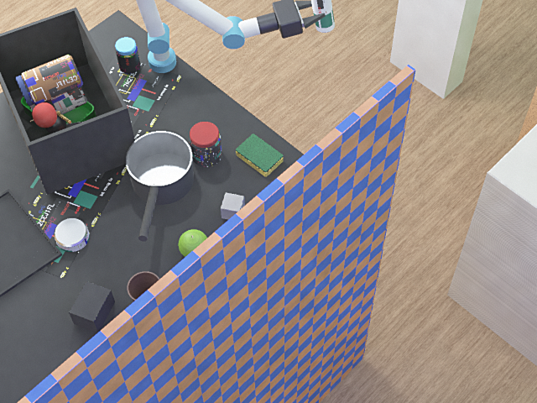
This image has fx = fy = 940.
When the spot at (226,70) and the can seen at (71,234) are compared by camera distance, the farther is the spot at (226,70).
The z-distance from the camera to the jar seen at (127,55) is 8.6 ft.
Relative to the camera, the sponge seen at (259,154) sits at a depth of 8.2 ft.
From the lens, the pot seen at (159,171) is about 8.2 ft away.
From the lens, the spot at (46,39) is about 8.4 ft away.
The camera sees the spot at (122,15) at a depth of 9.2 ft.
